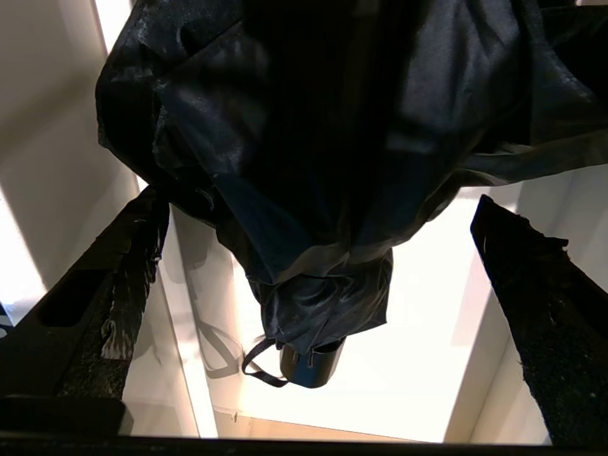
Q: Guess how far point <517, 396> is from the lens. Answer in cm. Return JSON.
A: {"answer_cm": 25.3}
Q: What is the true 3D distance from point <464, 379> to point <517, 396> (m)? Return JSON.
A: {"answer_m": 0.042}
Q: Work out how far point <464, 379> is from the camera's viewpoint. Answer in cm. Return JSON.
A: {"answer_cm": 29.0}
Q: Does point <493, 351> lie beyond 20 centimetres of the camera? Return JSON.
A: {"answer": true}
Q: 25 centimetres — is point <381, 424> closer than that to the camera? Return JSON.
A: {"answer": false}
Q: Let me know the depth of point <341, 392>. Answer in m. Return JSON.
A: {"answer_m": 0.318}
